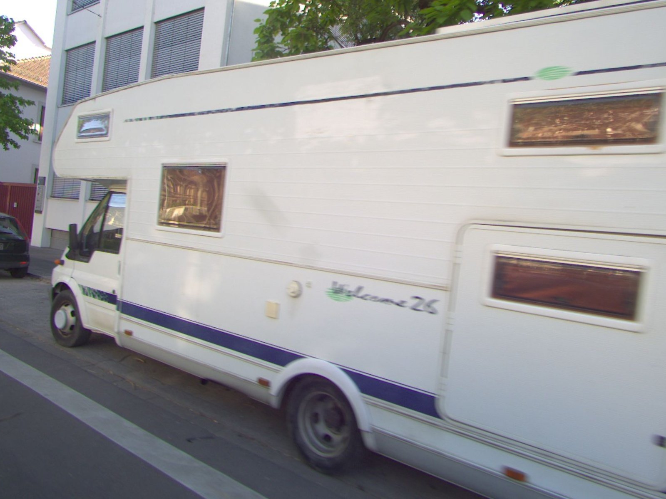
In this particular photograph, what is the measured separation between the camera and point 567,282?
2013mm

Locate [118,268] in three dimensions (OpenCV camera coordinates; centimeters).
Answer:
(-228, 20, 454)

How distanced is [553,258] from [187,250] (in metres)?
2.88

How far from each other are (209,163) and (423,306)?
7.24ft

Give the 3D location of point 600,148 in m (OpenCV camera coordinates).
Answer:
(1.30, -0.47, 1.93)

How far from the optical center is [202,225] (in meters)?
3.62

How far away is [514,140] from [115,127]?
3951mm

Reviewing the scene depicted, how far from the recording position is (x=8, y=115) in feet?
43.2

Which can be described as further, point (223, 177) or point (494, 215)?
point (223, 177)

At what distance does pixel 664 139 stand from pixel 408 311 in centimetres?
151

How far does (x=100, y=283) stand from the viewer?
469cm

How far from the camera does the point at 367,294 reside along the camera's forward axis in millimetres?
2623

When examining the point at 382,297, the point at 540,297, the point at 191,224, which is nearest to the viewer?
the point at 540,297

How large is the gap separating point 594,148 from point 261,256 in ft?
7.43

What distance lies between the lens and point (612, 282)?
74.2 inches

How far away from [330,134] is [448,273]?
4.06 ft

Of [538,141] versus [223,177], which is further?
[223,177]

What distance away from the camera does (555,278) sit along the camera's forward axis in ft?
6.67

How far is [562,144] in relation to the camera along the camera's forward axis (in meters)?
2.03

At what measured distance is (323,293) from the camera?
2812mm

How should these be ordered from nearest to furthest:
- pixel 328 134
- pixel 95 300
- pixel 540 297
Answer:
pixel 540 297
pixel 328 134
pixel 95 300

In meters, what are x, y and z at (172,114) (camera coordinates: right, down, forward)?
(-1.46, -1.19, 3.89)
